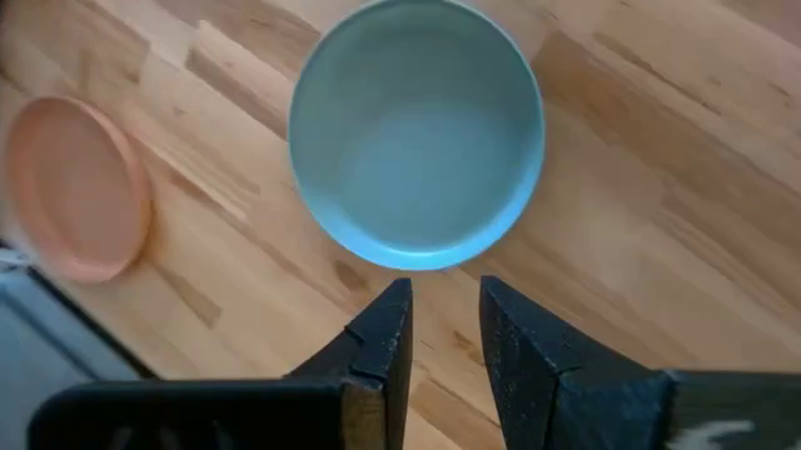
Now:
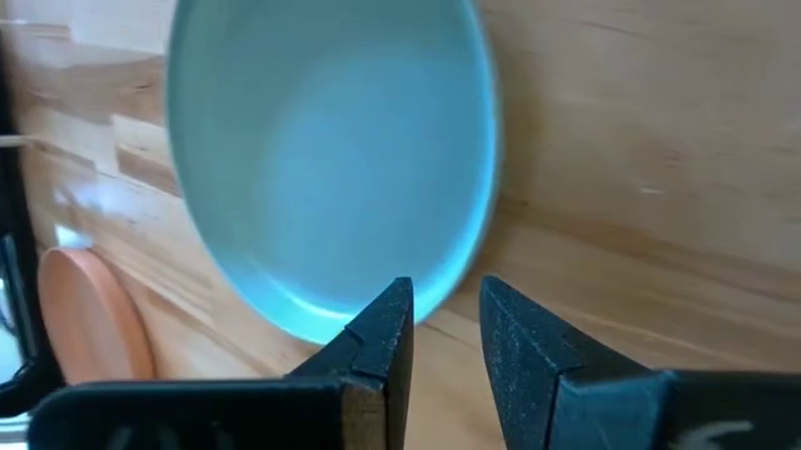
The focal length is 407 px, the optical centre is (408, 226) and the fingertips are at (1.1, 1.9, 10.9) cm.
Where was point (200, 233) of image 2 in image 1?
[291, 164]
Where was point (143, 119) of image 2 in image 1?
[242, 44]
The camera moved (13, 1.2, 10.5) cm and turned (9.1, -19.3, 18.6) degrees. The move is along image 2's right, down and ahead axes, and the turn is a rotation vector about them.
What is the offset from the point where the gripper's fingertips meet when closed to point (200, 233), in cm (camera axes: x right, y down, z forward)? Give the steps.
In image 1: (291, 164)
Lens distortion: small
Corrected for the turn = (291, 164) rotated by (-9.1, 19.3, -18.6) degrees = (427, 247)
Shift in x = 427 - 200 = 227 px
Pixels from centre = 427 - 408 = 19 px
Depth = (focal length × move right - pixels from centre × move ahead) / shift = (407 × 13 - 19 × 10.5) / 227 = (5291 - 199.5) / 227 = 5091.5 / 227 = 22.4 cm
Right of the camera ≈ -11.6 cm
Down from the camera ≈ 0.4 cm
Offset = (right, down, depth) - fingertips = (-11.6, 0.4, 22.4) - (1.1, 1.9, 10.9) = (-12.7, -1.5, 11.5) cm
Would closing now pinch that exact spot? no
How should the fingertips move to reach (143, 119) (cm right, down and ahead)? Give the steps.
In image 1: (242, 44)
Lens distortion: small
Corrected for the turn = (242, 44) rotated by (-9.1, 19.3, -18.6) degrees = (357, 161)
Shift in x = 357 - 143 = 214 px
Pixels from centre = 357 - 408 = -51 px
Depth = (focal length × move right - pixels from centre × move ahead) / shift = (407 × 13 - (-51) × 10.5) / 214 = (5291 - (-535.5)) / 214 = 5826.5 / 214 = 27.2 cm
Right of the camera ≈ -18.0 cm
Down from the camera ≈ -7.3 cm
Offset = (right, down, depth) - fingertips = (-18.0, -7.3, 27.2) - (1.1, 1.9, 10.9) = (-19.1, -9.2, 16.3) cm
Would closing now pinch that exact spot? no
